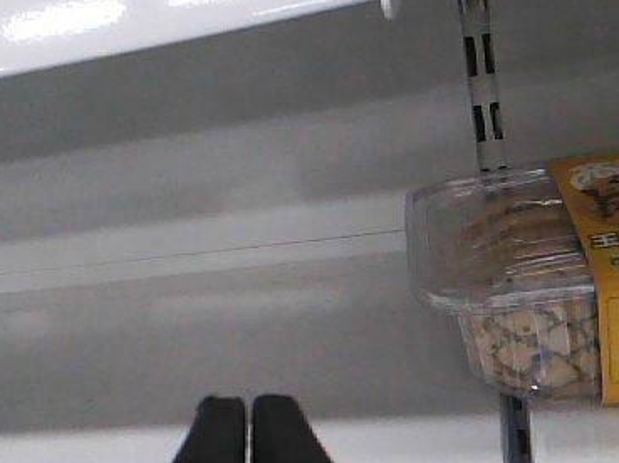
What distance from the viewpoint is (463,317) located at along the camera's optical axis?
17.50 inches

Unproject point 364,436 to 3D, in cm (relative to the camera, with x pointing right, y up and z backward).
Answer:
(3.2, -12.0, -48.0)

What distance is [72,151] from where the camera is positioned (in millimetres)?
688

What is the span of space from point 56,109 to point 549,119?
38.4cm

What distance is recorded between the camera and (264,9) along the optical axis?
8.92 inches

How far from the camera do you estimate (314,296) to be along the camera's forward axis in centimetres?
63.7

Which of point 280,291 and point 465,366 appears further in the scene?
point 280,291

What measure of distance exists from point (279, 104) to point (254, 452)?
1.781 feet

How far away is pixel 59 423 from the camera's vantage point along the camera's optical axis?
562 mm

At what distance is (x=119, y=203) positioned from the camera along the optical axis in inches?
27.72

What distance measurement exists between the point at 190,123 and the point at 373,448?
30.5 centimetres

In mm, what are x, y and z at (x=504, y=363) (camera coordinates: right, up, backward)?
(105, -72, -455)

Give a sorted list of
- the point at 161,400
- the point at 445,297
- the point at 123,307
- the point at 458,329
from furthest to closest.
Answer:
1. the point at 123,307
2. the point at 161,400
3. the point at 458,329
4. the point at 445,297

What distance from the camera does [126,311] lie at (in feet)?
2.260

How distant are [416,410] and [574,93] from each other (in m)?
0.246

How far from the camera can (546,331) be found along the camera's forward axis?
43.2 centimetres

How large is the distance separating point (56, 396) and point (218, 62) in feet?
0.907

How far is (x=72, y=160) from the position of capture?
0.693m

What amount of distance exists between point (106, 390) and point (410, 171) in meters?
0.277

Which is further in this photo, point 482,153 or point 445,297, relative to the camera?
point 482,153

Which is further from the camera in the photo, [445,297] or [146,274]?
[146,274]

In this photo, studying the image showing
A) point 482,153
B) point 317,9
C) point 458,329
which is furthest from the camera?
point 482,153

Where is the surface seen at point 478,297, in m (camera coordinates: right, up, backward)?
(0.085, -0.034, -0.426)
